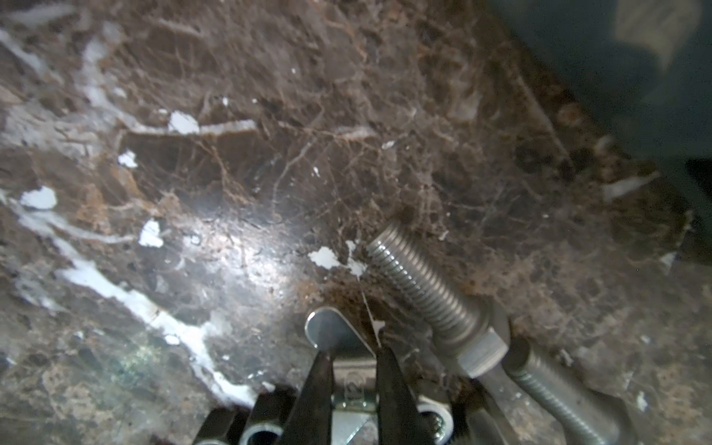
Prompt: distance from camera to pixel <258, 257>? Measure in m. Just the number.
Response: 0.093

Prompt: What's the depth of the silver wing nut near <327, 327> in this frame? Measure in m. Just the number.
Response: 0.093

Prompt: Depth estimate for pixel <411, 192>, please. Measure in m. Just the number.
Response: 0.089

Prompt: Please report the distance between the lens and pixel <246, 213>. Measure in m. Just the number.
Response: 0.090

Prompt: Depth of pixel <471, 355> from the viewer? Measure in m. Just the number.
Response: 0.076

